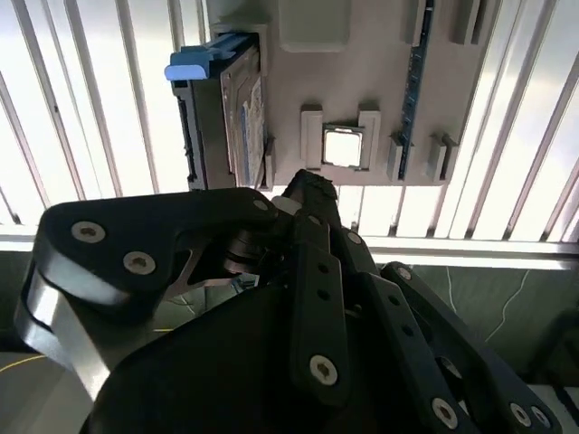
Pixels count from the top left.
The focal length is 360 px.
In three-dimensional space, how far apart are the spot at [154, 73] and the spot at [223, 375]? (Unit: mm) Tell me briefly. They're about 294 millimeters apart.
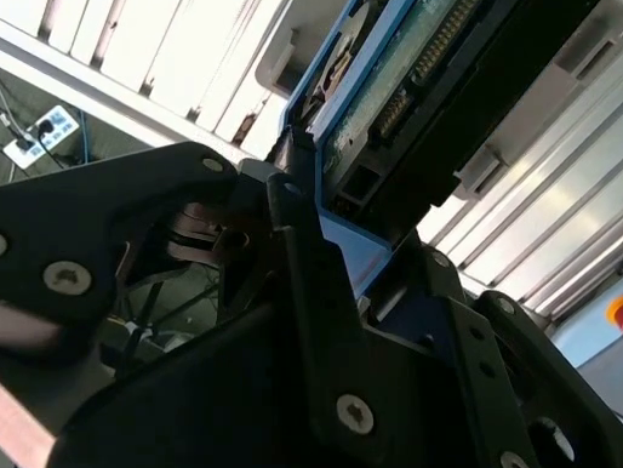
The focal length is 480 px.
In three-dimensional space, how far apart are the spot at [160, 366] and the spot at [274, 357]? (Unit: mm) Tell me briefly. They're about 18 millimeters apart.
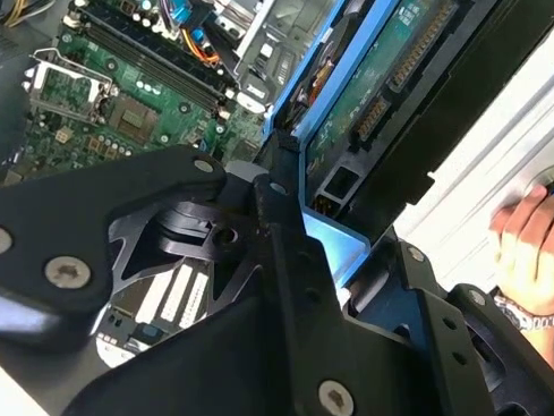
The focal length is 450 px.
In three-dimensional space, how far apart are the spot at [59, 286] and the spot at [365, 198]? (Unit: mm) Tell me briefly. They're about 82 millimeters apart.
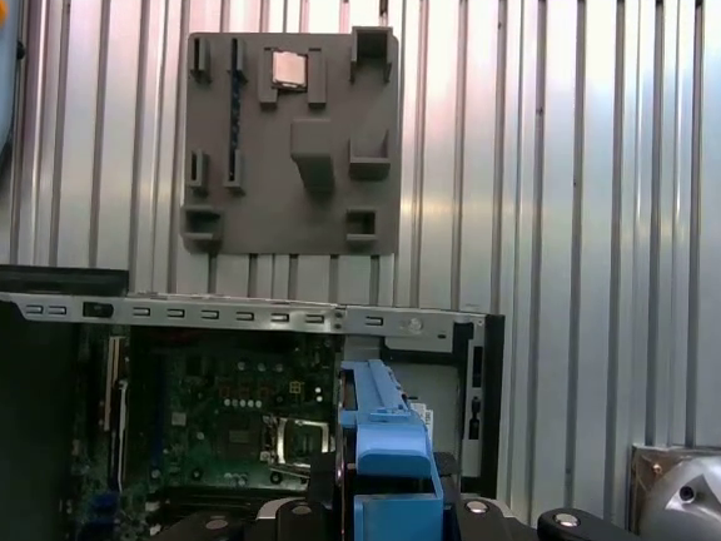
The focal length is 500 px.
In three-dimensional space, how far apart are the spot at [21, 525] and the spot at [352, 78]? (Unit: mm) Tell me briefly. They're about 476 millimeters apart.
